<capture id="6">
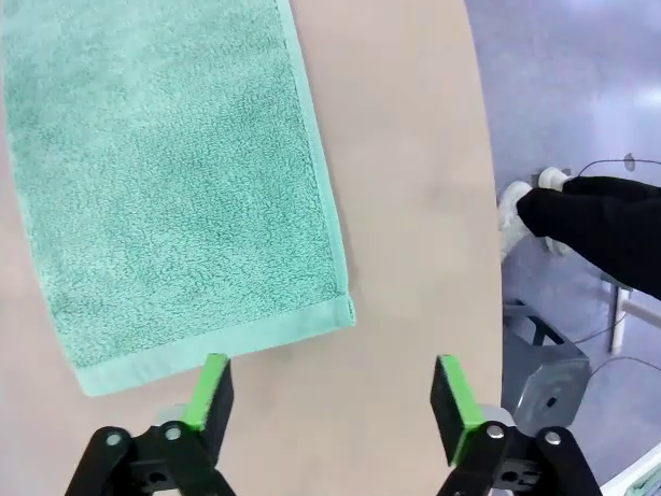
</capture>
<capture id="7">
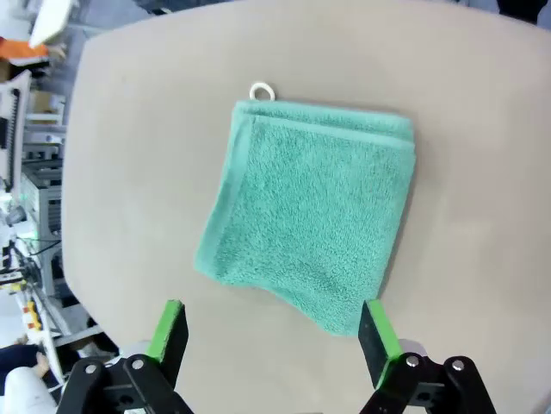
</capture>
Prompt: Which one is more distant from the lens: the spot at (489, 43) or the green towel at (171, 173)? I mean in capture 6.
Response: The spot at (489, 43) lies farther out.

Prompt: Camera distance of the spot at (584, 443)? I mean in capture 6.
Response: The camera is 152.7 cm from the spot at (584, 443).

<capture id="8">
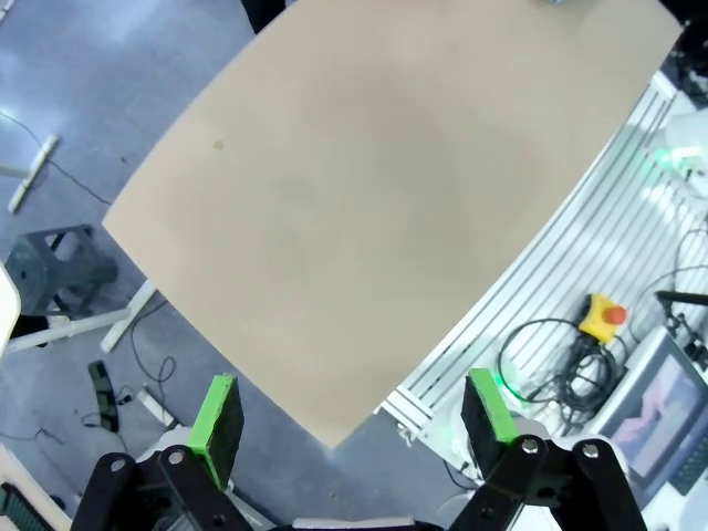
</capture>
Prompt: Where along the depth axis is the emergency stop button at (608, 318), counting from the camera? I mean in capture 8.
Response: Estimated at 65.9 cm.

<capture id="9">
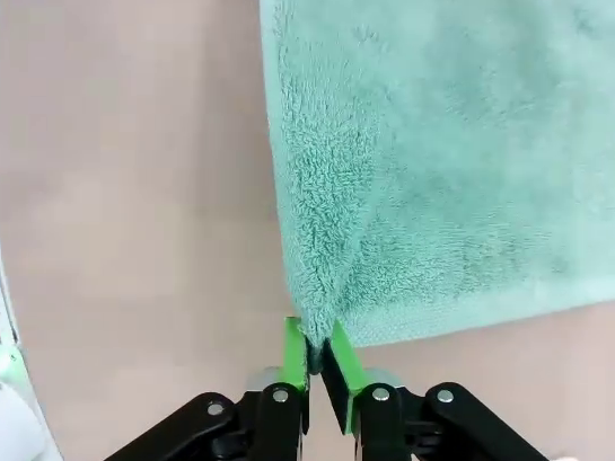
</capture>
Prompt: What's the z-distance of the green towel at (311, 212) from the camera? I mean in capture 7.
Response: 27.0 cm.

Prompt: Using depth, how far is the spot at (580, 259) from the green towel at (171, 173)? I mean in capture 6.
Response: About 152.5 cm apart.

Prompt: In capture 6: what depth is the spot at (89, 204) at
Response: Approximately 19.1 cm.

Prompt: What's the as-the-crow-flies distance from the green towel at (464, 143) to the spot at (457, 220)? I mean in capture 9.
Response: 3.6 cm

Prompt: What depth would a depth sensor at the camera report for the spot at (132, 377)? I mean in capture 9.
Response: Roughly 22.7 cm.

